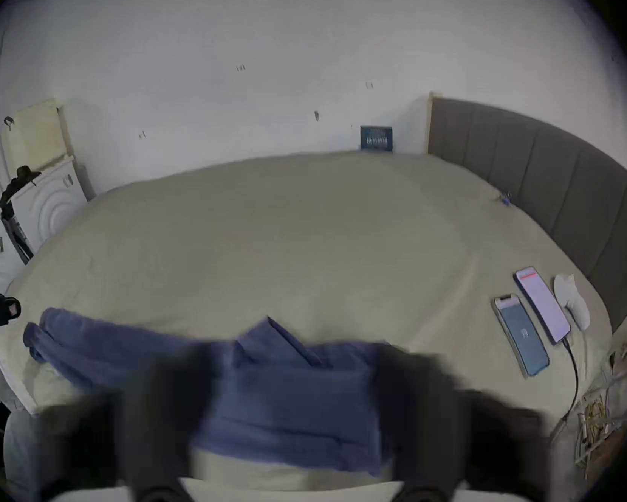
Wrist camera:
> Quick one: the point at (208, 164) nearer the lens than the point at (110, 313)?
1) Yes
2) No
2) No
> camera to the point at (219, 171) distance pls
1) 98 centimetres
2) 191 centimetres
1) 98 centimetres
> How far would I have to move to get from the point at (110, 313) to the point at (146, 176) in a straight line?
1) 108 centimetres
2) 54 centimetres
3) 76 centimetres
1) 108 centimetres
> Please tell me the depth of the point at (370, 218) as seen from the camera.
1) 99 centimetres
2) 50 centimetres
2) 50 centimetres
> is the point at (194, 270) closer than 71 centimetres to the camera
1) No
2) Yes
2) Yes
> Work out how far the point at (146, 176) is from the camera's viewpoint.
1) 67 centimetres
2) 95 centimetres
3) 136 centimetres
2) 95 centimetres
